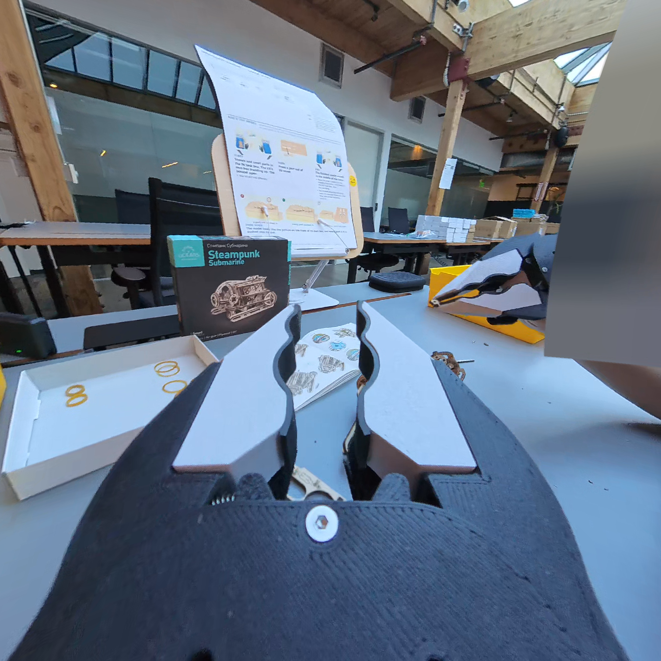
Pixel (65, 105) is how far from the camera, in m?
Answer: 2.910 m.
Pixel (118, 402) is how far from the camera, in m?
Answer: 0.324 m.
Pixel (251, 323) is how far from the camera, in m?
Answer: 0.524 m.
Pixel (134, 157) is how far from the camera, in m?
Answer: 3.316 m.
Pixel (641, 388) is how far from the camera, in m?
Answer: 0.336 m.
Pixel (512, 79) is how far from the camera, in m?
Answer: 4.821 m.
